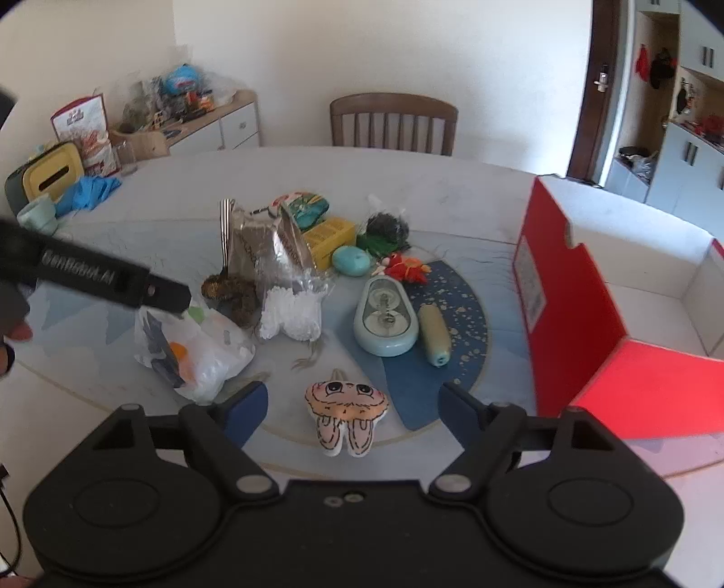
Find the distance between the surface at (303, 272) and the camera.

I'd estimate 0.287 m.

Compared with the surface at (163, 264), is the surface at (323, 347) closer to the camera? Answer yes or no.

Yes

What depth does the camera see the surface at (499, 184) at?

Around 0.495 m.

Okay, how far behind the surface at (534, 345) does the surface at (143, 233) sit?

Approximately 0.161 m.

How long would a straight line from the surface at (143, 233) to the surface at (440, 97) be?

Looks like 1.095 m.

